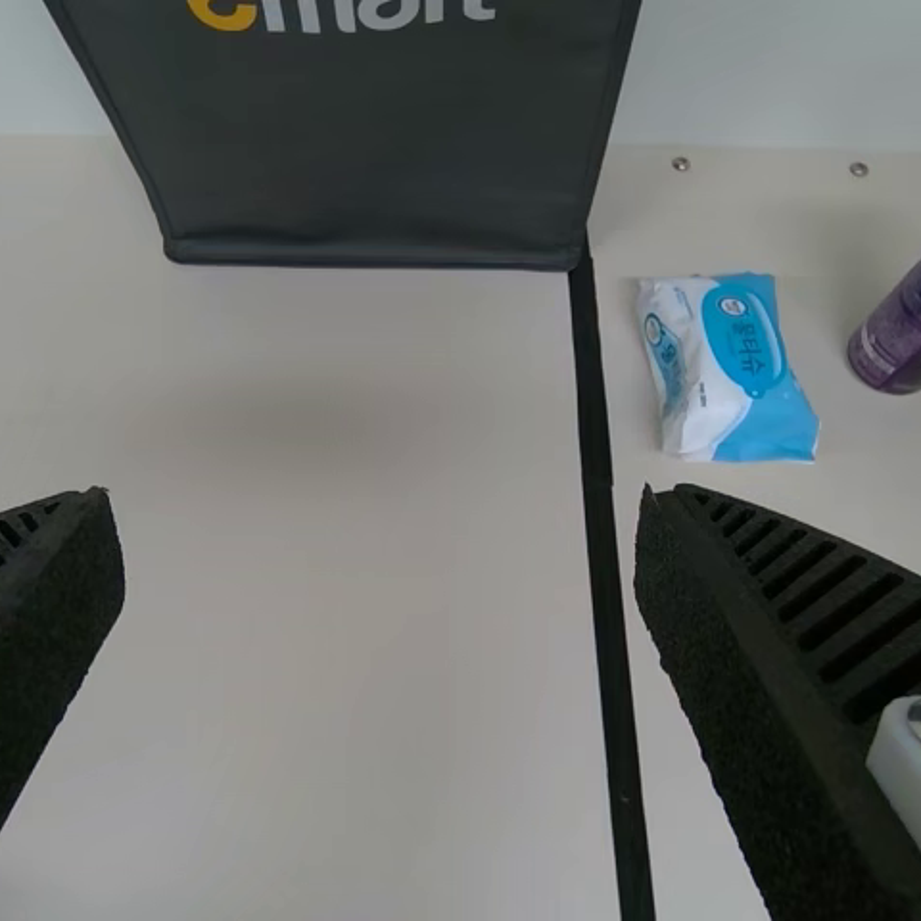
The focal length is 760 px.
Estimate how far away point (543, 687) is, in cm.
42.0
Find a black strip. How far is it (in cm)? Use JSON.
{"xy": [588, 346], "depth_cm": 51.5}
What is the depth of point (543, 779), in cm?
40.0
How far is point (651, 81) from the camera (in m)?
0.55
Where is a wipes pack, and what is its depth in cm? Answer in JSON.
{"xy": [735, 403], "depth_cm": 43.7}
